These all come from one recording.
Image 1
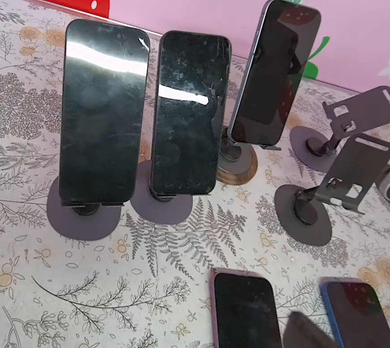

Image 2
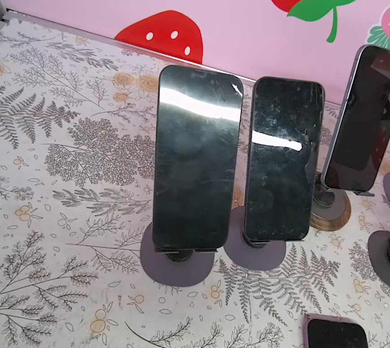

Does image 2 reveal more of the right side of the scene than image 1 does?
No.

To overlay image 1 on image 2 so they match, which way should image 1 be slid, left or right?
Right.

